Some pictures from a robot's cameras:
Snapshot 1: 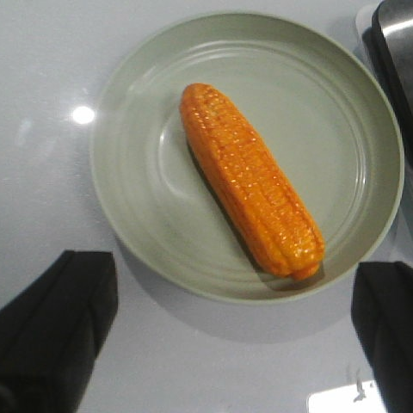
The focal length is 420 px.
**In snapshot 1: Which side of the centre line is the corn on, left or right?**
right

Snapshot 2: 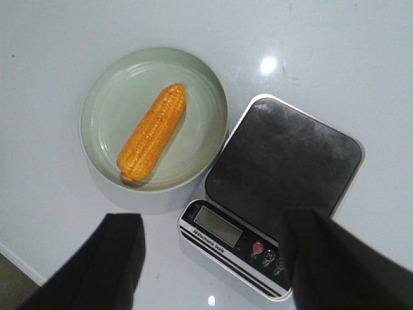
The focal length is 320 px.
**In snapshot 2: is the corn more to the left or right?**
left

